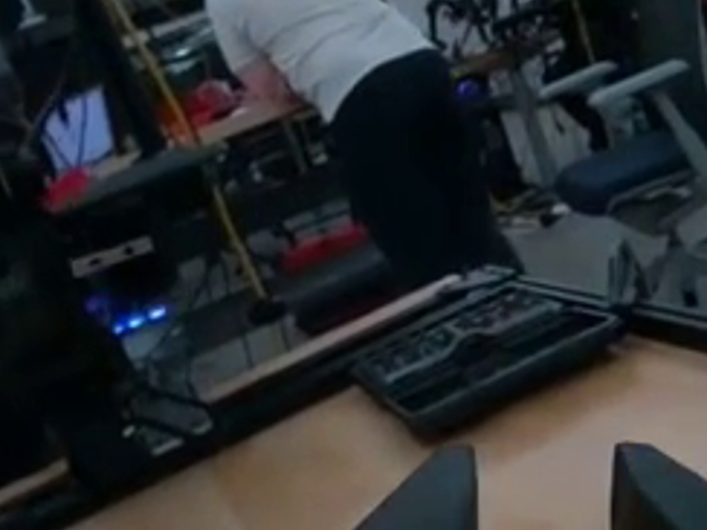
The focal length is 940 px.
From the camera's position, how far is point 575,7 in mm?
4048

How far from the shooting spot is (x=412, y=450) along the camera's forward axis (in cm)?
60.7

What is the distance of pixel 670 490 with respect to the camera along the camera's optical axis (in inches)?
3.39

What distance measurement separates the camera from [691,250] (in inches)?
116.36

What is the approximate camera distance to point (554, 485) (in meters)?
0.496

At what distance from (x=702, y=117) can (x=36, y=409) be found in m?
2.147

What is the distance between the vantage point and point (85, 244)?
1.928 feet

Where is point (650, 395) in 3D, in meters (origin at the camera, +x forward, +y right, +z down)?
(0.551, 0.181, 0.079)

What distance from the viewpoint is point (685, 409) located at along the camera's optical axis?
20.45 inches

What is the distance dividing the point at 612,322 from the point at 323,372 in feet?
0.842

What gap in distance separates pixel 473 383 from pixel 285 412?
0.647ft

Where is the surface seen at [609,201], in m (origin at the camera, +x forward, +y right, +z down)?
(2.606, 0.726, -0.179)

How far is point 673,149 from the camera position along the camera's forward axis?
2564 mm

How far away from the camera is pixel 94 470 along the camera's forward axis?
723 mm

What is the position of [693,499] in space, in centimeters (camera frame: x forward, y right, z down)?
(8.4, 3.2, 2.2)
